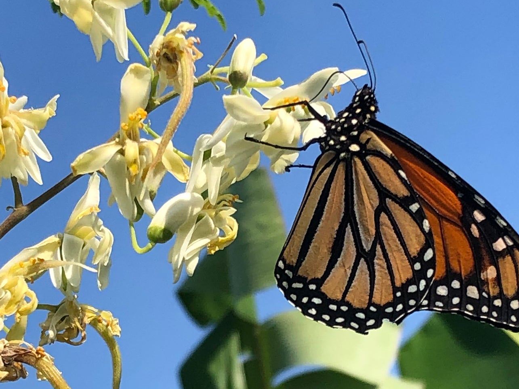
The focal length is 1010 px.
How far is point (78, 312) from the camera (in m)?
0.20
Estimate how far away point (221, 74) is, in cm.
21.3
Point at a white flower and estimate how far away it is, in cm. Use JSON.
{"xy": [131, 152], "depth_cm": 20.2}
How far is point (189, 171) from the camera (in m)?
0.21
